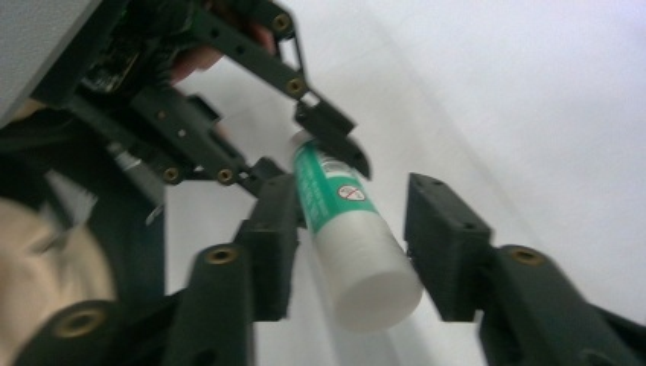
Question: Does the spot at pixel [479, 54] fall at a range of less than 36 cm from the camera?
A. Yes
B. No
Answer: A. Yes

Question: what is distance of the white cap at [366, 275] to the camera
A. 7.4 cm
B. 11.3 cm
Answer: A. 7.4 cm

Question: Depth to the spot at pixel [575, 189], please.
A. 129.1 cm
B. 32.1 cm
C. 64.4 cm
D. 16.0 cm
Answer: D. 16.0 cm

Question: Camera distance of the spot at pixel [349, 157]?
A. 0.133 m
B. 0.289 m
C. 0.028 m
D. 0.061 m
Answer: A. 0.133 m

